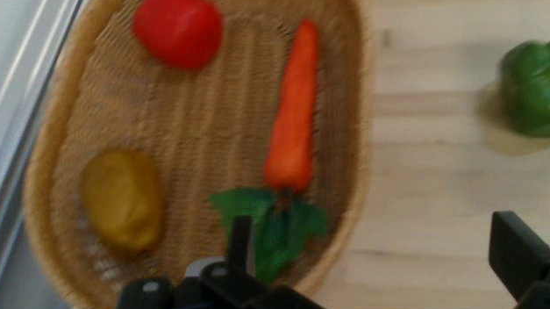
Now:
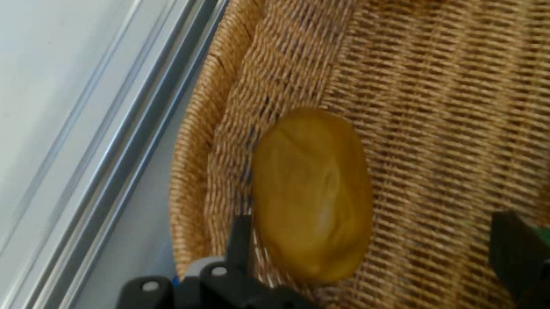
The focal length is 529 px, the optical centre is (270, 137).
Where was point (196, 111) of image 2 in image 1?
[38, 159]
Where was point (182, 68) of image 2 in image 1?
hidden
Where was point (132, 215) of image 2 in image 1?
[12, 259]
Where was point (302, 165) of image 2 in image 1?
[110, 179]
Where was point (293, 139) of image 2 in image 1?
[103, 165]
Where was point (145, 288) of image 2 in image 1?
on the gripper
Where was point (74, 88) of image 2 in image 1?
out of view
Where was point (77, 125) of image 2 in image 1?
out of view
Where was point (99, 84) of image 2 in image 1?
out of view
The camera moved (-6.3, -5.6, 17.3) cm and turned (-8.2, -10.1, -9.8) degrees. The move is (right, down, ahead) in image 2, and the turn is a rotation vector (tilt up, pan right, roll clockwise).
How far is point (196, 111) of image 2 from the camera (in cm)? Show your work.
In image 1: (38, 159)
Lens distortion: small
Corrected for the turn = (38, 159) rotated by (8.2, 10.1, 9.8) degrees = (146, 54)
Parallax in y = 54 - 111 = -57 px
Pixels from centre = 54 - 137 = -83 px
Depth = (focal length * move down - pixels from centre * move ahead) / parallax = (529 * (-5.6) - (-83) * 17.3) / (-57) = (-2962.4 - (-1435.9)) / (-57) = -1526.5 / (-57) = 26.8 cm
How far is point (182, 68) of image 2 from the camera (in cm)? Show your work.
In image 1: hidden, so can't triangulate
Estimated depth: about 44.0 cm
